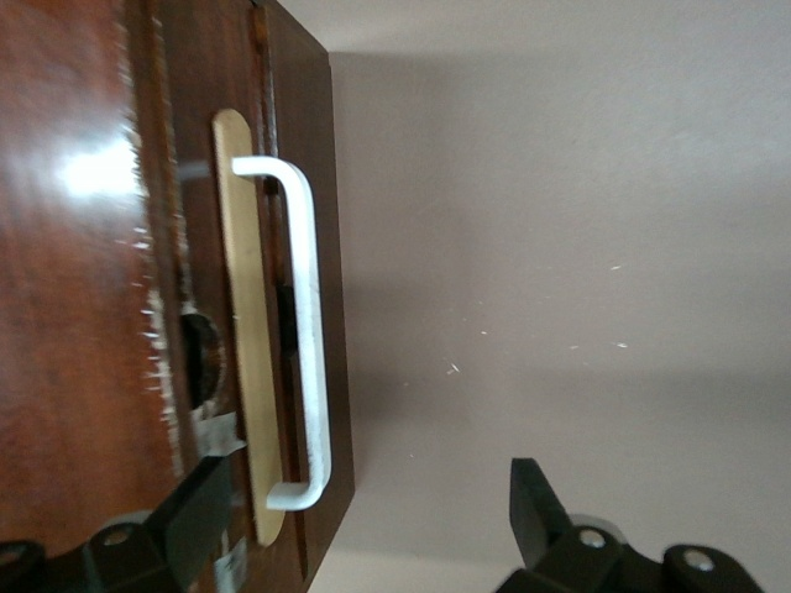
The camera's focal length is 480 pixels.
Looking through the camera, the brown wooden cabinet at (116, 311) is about 166 millimeters away.
